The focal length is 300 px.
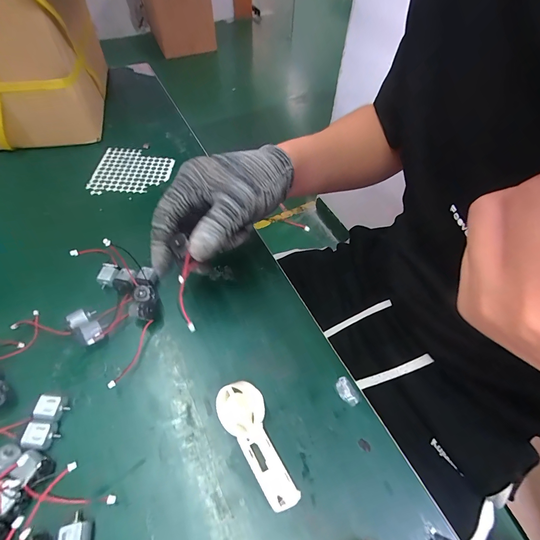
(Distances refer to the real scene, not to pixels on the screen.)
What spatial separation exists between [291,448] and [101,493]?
0.146 meters

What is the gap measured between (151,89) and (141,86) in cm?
1.8

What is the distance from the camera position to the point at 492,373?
1.094 ft

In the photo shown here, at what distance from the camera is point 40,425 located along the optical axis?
23.6 centimetres

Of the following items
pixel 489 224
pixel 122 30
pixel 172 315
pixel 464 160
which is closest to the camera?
pixel 489 224

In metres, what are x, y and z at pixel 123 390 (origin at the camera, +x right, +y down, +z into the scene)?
(-0.131, 0.107, 0.271)

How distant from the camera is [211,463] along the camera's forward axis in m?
0.243

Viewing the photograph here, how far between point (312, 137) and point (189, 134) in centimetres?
23.5

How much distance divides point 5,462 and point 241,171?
0.918 feet

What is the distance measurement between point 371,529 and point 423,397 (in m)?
0.174

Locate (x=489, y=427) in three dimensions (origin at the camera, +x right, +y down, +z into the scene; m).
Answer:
(0.239, 0.171, 0.329)

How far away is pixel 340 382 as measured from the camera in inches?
11.20

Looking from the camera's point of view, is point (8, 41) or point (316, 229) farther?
point (316, 229)

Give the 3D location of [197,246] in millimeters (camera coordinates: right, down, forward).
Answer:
(-57, -19, 240)

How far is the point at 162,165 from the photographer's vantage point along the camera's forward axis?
0.442m

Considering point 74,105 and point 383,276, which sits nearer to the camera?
point 383,276

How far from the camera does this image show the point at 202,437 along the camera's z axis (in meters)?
0.253

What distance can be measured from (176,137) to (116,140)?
0.087 metres

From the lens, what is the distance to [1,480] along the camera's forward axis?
21.5 cm

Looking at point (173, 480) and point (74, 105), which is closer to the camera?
point (173, 480)

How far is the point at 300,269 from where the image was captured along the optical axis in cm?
50.9

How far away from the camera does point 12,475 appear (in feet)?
0.721

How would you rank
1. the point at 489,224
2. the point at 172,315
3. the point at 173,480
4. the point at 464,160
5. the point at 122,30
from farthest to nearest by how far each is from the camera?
1. the point at 122,30
2. the point at 464,160
3. the point at 172,315
4. the point at 173,480
5. the point at 489,224
